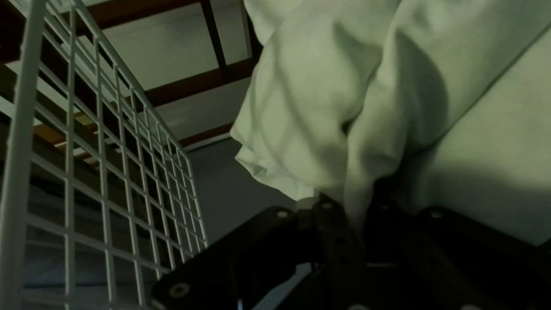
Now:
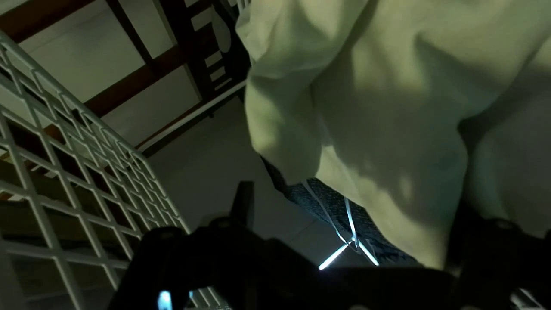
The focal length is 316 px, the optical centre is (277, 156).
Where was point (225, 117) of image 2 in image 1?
hidden
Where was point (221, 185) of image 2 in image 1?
[252, 198]
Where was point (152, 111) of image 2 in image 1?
[211, 111]
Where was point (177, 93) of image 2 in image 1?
[238, 100]
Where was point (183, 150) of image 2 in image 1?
[227, 155]
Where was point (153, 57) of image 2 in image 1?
[227, 63]
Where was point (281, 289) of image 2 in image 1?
on the gripper
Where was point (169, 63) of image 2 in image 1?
[239, 72]
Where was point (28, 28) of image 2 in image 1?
[130, 13]
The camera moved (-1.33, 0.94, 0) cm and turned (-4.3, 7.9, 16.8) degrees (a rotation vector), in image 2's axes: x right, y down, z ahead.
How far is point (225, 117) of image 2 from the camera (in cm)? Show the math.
Match in image 1: hidden, so can't triangulate
Depth: about 165.0 cm
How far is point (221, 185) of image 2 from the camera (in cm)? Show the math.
Match in image 1: (252, 198)
Lens distortion: small
Corrected for the turn = (252, 198) rotated by (4.3, -7.9, -16.8) degrees = (218, 187)
Parallax in x = 218 - 221 = -3 px, too small to triangulate
Depth: about 158.8 cm
